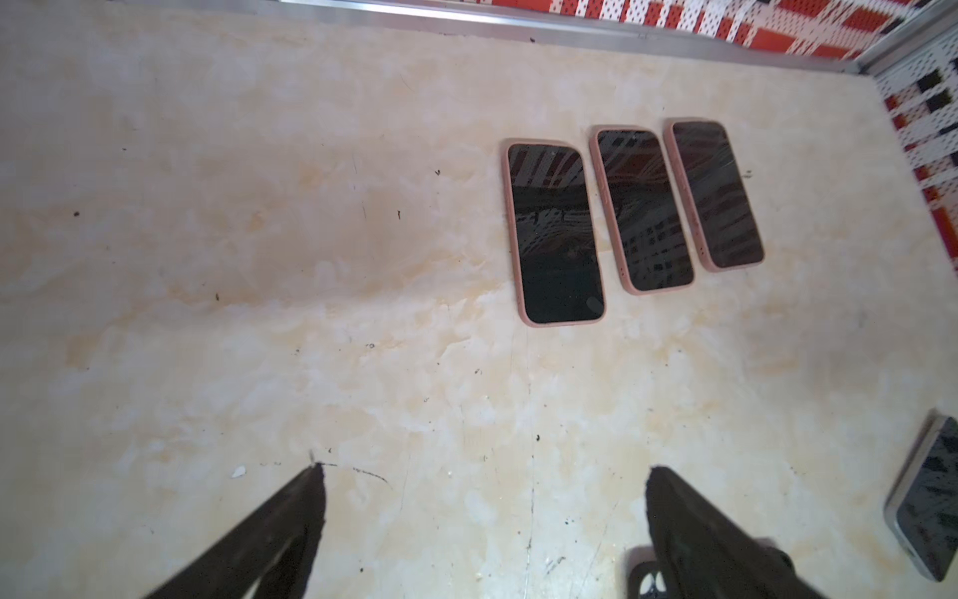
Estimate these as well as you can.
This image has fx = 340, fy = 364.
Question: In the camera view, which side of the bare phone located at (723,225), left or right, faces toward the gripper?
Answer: left

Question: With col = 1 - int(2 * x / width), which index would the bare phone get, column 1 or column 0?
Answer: column 0

